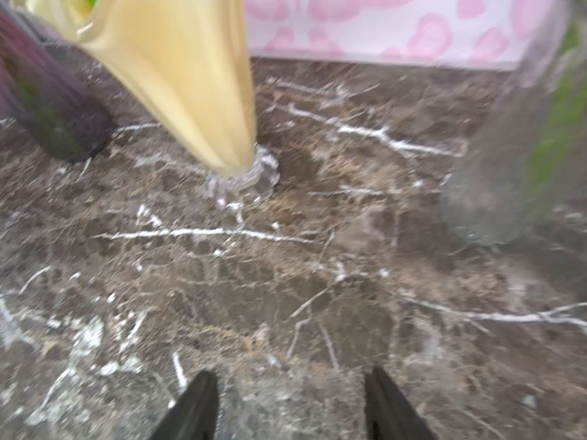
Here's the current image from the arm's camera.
In this image, how far are the gripper's fingertips from the marble at (81, 280)? (in centimeters) Round it. Say it as you would aloud. -> Thirty-four centimetres.
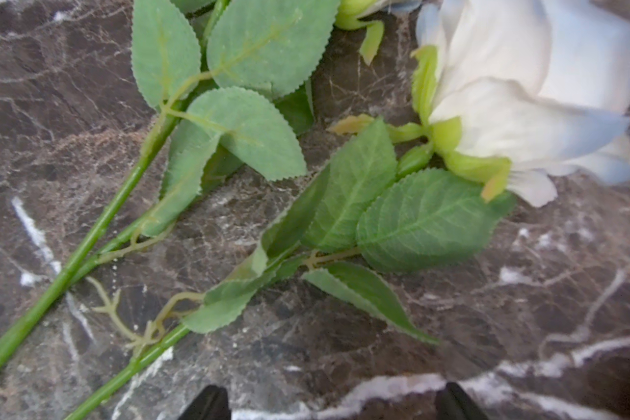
In this image, how far are the gripper's fingertips from the marble at (629, 279)? (in centimeters) Round it. Say it as you would aloud. -> Twelve centimetres.
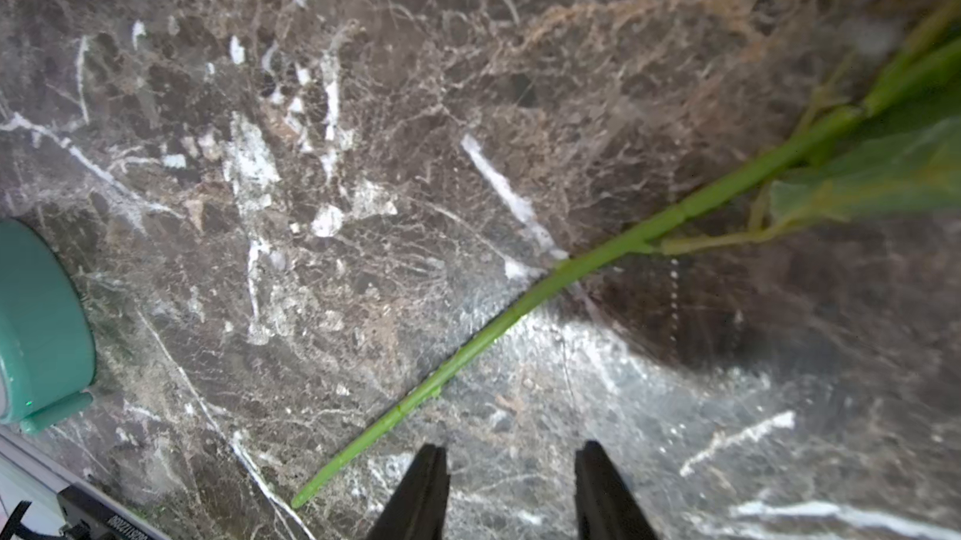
In this image, how far are the gripper's fingertips from the marble at (310, 110)? (in centimeters) Round it. Say it as you would aloud. -> Thirteen centimetres.
